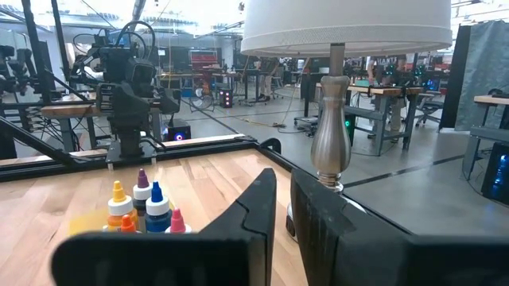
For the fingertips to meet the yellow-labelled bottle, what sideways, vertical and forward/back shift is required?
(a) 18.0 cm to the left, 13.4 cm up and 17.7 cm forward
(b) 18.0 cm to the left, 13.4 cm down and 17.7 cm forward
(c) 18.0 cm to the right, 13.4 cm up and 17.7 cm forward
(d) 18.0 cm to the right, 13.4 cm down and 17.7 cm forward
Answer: b
